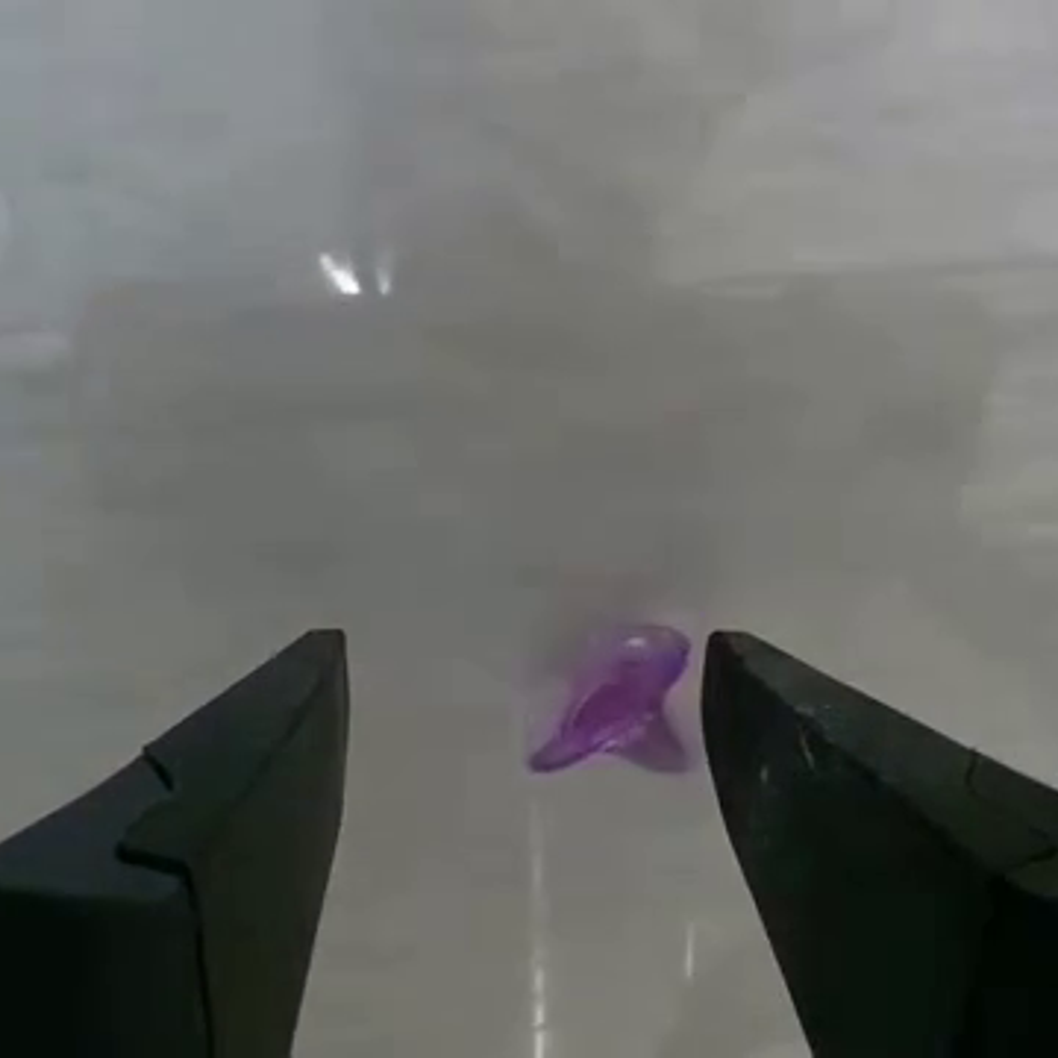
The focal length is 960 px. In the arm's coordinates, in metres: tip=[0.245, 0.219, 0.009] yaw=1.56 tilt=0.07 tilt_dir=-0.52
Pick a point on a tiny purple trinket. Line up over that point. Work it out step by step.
Tiny purple trinket: pixel (630, 671)
Where the gripper would land: (547, 643)
Error right in the image ≈ 0.010 m
Error up in the image ≈ -0.004 m
Image right, in the arm's axes = (cos(yaw), sin(yaw)) = (cos(1.56), sin(1.56)) = (0.011, 1.000)
Image up, in the arm's axes = (-sin(yaw), cos(yaw)) = (-1.000, 0.011)
Move = error right × image right + error up × image up = 0.010 × (0.011, 1.000) + (-0.004) × (-1.000, 0.011) = (0.004, 0.010) m
Target = tip + move = (0.245, 0.219) + (0.004, 0.010) = (0.249, 0.229) m
Length of the move = √(0.004² + 0.010²) = 0.011 m
Lined up to begin with (within 0.02 m)? 0.011 < 0.02, so yes
